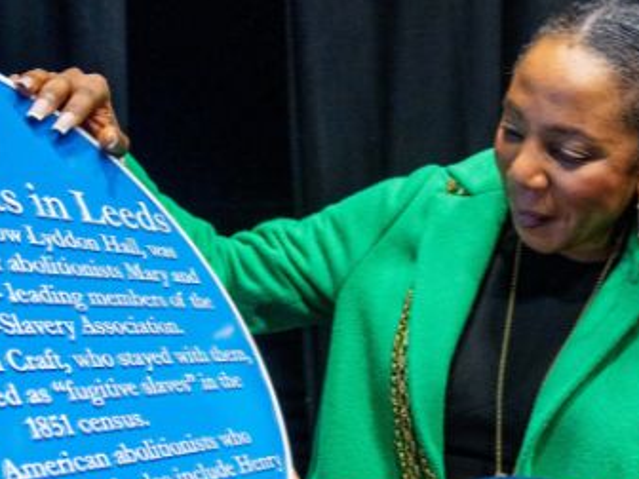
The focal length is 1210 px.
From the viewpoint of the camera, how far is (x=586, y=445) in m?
1.51

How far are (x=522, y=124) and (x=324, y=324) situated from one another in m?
0.55

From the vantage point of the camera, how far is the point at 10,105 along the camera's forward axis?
3.96 feet

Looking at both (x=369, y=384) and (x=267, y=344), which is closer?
(x=369, y=384)

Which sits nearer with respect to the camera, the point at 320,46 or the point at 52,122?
the point at 52,122

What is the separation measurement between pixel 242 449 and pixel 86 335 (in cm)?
20

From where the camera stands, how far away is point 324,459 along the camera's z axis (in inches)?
66.3

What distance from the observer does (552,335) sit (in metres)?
1.65

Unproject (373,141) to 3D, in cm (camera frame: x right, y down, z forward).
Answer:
(10, -17, 212)

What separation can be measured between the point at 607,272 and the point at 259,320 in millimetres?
513

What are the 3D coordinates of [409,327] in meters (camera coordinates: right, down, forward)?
(0.12, 0.12, 1.63)

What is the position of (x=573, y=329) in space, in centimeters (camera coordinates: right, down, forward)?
(35, 12, 162)

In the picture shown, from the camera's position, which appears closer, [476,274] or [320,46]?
[476,274]

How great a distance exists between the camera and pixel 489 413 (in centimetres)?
162

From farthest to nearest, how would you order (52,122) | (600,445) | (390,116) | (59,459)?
(390,116), (600,445), (52,122), (59,459)

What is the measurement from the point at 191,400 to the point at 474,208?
659 millimetres

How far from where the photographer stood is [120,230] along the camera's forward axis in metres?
1.23

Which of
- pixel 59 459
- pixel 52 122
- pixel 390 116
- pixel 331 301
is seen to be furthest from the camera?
pixel 390 116

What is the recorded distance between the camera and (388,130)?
6.97 feet

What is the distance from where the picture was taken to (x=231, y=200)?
7.21ft

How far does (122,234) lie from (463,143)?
1013mm

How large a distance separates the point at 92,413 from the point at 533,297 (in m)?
0.80

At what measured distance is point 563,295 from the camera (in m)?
1.67
